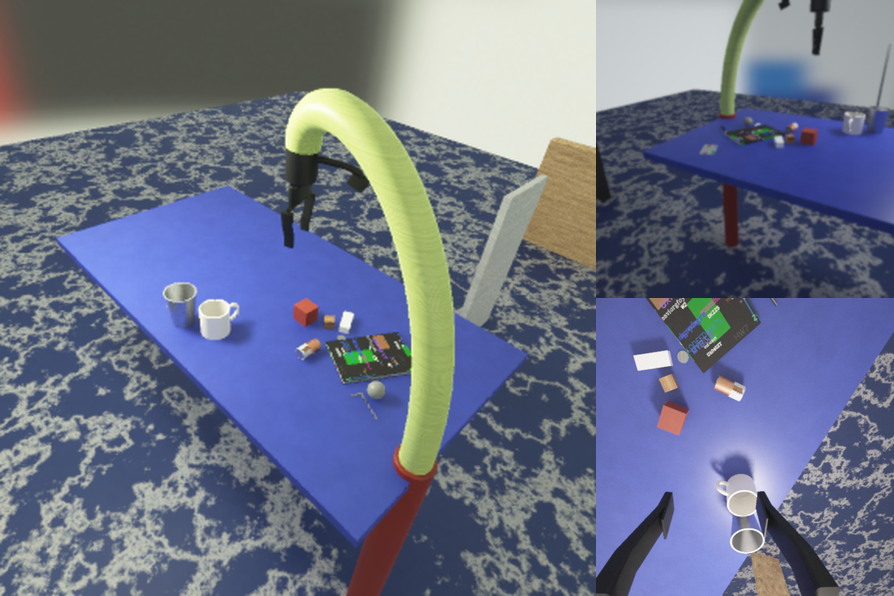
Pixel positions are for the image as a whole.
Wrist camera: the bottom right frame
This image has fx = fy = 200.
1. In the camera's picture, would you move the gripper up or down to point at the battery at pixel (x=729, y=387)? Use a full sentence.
The gripper, to aim squarely at the battery at pixel (x=729, y=387), must move in the image up.
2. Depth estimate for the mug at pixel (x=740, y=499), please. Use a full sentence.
The mug at pixel (x=740, y=499) sits 0.569 m from the camera.
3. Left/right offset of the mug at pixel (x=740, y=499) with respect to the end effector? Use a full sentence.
For the fingers to line up with the mug at pixel (x=740, y=499), the hand should shift 0.066 m right.
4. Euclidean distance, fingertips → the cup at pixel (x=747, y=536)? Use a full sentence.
The cup at pixel (x=747, y=536) lies roughly 0.425 m from the fingertips.
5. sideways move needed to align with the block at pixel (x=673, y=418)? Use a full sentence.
The TCP must translate sideways to align with the block at pixel (x=673, y=418), by 0.088 m left.
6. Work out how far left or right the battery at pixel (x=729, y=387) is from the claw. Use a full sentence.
The lateral move that lines the hand up with the battery at pixel (x=729, y=387) is 0.031 m right.
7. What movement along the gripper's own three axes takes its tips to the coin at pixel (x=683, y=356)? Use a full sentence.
Measured from the fingertips in the gripper frame, the coin at pixel (x=683, y=356) lies 0.064 m left, 0.127 m up and 0.316 m forward.
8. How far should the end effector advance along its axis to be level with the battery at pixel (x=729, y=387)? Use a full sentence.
The forward offset of the battery at pixel (x=729, y=387) from the gripper's fingertips along the gripper's pointing direction is 0.285 m.
